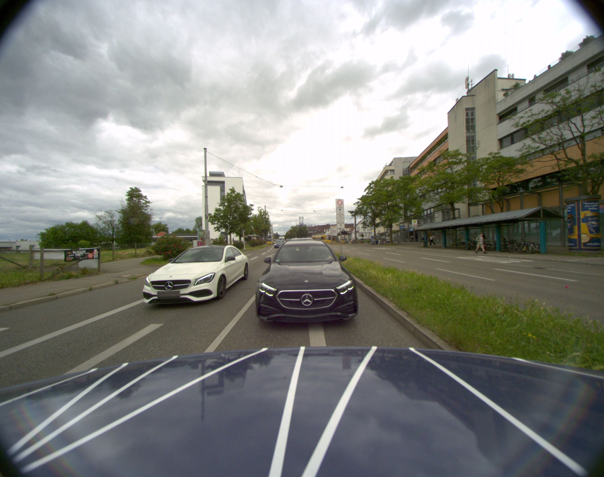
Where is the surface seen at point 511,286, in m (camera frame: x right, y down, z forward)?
(7.27, 1.58, 7.39)

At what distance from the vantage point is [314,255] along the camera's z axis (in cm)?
585

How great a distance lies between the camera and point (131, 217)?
155ft

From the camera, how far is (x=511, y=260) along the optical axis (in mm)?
15039

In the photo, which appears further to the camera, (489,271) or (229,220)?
(229,220)

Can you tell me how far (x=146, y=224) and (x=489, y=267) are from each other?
59.2 meters

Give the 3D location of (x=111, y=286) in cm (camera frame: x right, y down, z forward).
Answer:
(-728, 174, 805)

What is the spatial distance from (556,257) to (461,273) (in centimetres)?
1124

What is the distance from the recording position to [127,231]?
4630 cm

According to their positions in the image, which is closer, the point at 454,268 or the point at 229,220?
the point at 454,268

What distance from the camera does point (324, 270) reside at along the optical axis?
4.71 meters

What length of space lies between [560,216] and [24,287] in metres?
37.8

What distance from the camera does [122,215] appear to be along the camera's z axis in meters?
47.7

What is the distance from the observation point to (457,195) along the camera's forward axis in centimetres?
2303

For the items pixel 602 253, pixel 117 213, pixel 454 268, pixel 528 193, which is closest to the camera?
pixel 454 268

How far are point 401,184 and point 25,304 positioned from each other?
40.6 m

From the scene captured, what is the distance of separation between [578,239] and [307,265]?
21374 mm

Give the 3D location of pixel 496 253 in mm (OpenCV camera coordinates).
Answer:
(17067, 1166, 18717)

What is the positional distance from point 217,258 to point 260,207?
50161 mm

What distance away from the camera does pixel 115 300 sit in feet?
21.2

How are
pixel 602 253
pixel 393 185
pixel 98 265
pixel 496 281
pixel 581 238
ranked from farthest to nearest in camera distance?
1. pixel 393 185
2. pixel 602 253
3. pixel 581 238
4. pixel 98 265
5. pixel 496 281

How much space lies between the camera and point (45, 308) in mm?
5890

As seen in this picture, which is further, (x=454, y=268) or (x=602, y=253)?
(x=602, y=253)
